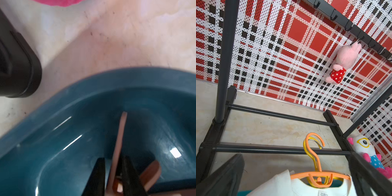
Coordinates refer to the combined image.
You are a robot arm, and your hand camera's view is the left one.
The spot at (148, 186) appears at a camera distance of 8.9 centimeters.
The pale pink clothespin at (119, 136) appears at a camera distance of 9.3 centimeters.
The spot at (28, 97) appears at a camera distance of 12.8 centimeters.
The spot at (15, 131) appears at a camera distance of 4.8 centimeters.
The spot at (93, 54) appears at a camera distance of 11.0 centimeters.
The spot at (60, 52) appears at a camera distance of 11.6 centimeters.
